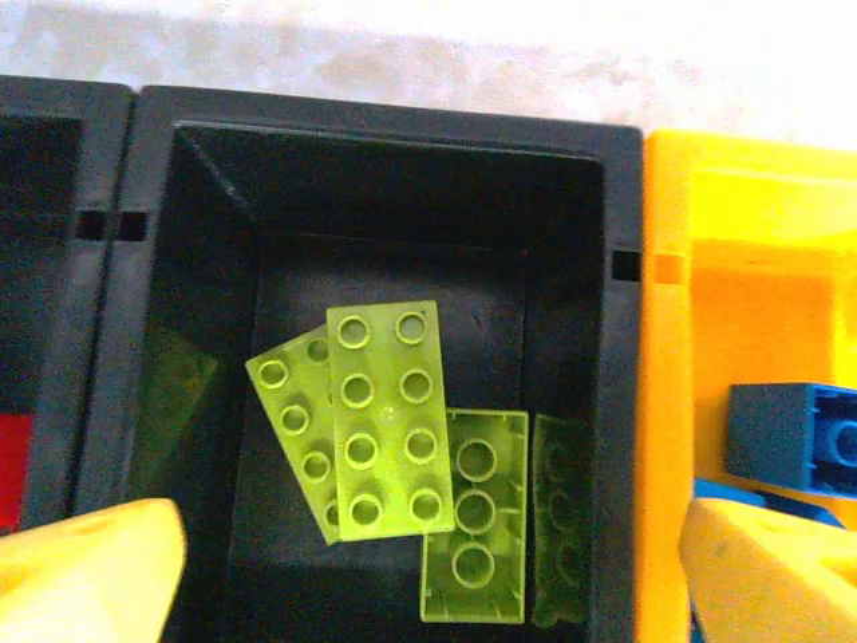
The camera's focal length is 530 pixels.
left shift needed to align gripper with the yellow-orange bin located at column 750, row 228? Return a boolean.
False
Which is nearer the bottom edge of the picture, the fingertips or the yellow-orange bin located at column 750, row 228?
The fingertips
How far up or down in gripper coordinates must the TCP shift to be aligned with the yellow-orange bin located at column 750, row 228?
Up by 31 mm
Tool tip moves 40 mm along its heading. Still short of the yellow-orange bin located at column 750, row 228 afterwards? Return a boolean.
True
